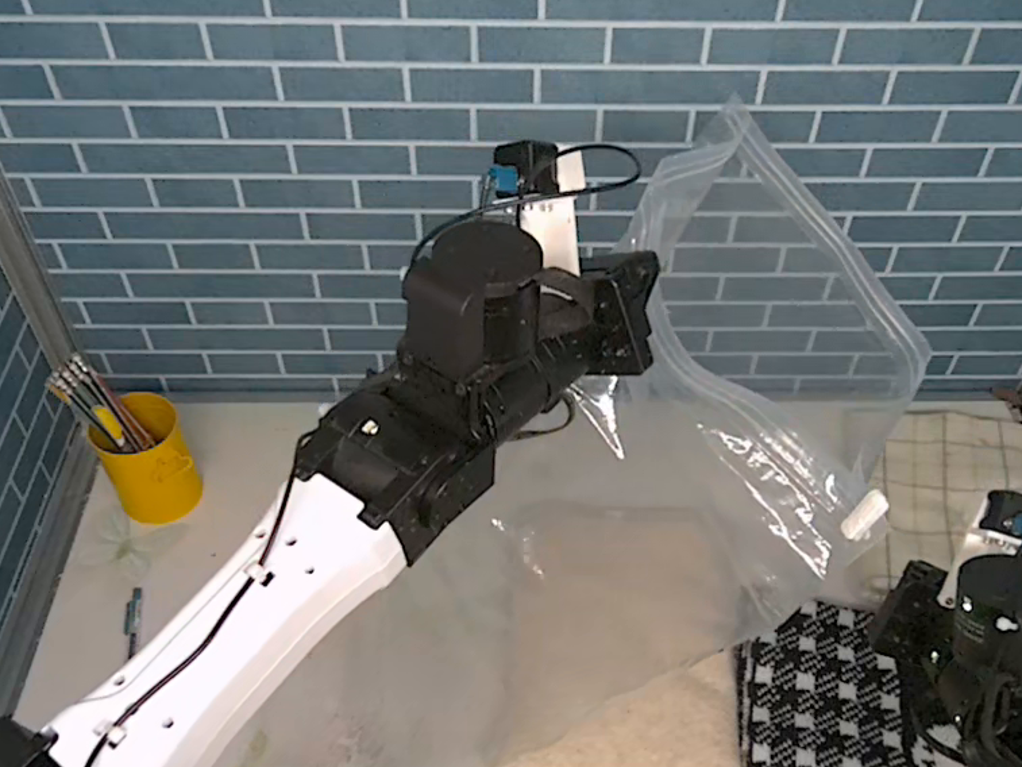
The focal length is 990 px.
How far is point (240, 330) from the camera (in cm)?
118.5
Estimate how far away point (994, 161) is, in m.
1.023
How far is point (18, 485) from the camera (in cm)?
111.1
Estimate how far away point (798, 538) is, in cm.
59.7
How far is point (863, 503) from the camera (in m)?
0.567
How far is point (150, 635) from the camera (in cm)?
102.0
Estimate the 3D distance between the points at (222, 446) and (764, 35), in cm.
73.9
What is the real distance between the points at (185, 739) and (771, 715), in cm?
61.4
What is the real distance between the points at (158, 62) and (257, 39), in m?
0.099
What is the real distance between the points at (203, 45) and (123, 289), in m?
0.331
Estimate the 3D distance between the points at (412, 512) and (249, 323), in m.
0.759
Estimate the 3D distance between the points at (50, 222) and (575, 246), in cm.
73.9
